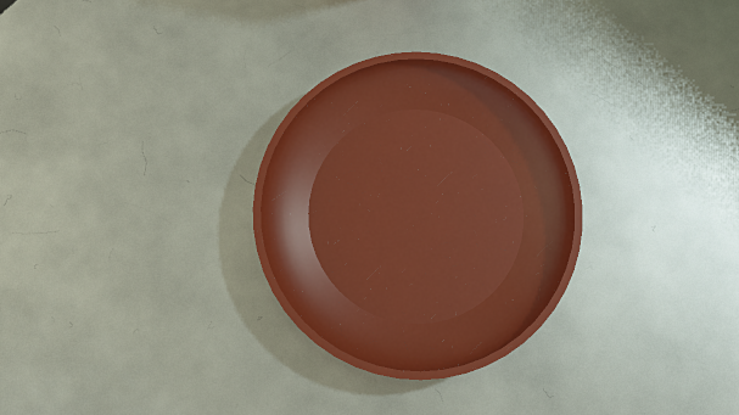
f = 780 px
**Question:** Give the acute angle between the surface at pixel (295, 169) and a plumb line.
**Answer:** 60°.

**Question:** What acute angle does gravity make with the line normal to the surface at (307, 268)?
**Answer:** 25°.

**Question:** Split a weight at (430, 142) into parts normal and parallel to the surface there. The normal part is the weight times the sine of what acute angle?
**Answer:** 90°.

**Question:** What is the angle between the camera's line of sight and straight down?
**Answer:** 9°.

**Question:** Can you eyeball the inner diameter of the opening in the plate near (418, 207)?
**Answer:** 7 inches.

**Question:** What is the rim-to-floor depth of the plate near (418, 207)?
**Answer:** 1 inch.

